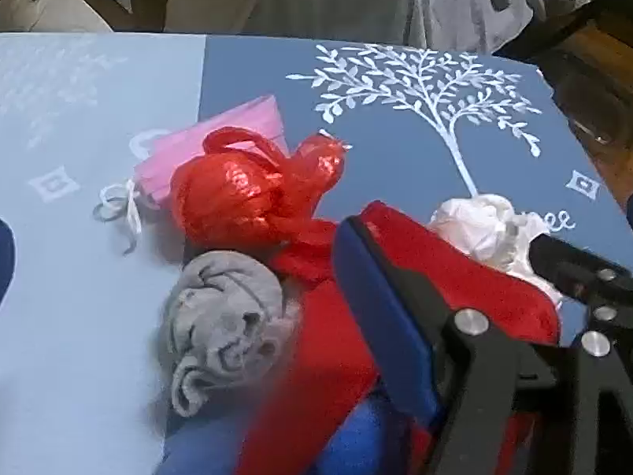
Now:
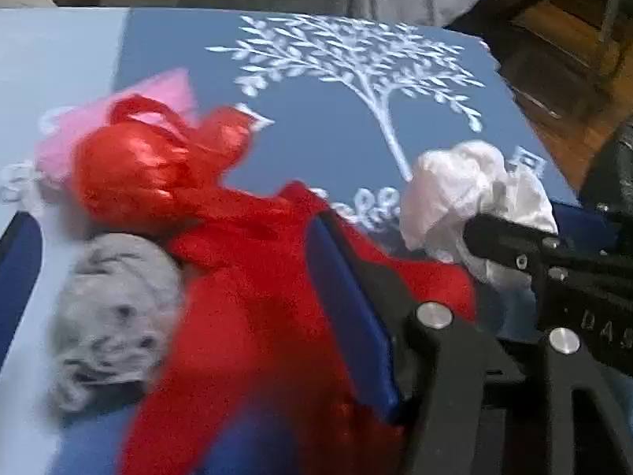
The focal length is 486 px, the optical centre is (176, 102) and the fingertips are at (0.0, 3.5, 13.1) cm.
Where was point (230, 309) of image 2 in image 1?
[340, 316]
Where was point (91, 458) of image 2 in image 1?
[202, 459]
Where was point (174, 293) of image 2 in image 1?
[278, 305]
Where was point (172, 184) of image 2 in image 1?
[270, 209]
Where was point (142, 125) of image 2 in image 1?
[239, 153]
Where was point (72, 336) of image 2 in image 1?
[187, 345]
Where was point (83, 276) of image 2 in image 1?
[193, 289]
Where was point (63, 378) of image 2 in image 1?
[183, 384]
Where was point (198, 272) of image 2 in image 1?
[300, 285]
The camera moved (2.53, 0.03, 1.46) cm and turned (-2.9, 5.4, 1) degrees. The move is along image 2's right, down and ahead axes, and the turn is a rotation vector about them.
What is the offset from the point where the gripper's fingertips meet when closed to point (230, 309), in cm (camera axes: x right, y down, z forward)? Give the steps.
Match in image 1: (340, 316)
Lens distortion: too large to triangulate
Depth ≈ 13.4 cm
Right of the camera ≈ 1.6 cm
Down from the camera ≈ 6.1 cm
From the fingertips = (right, down, depth) − fingertips = (1.6, 6.1, 13.4) − (0.0, 3.5, 13.1) = (1.6, 2.6, 0.3) cm
If I closed now, would that point be between the fingertips? no
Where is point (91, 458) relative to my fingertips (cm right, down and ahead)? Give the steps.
Match in image 1: (202, 459)
Lens distortion: too large to triangulate
Depth ≈ 13.1 cm
Right of the camera ≈ -2.9 cm
Down from the camera ≈ 12.1 cm
From the fingertips = (right, down, depth) − fingertips = (-2.9, 12.1, 13.1) − (0.0, 3.5, 13.1) = (-2.9, 8.6, 0.0) cm
If I closed now, would that point be between the fingertips? no
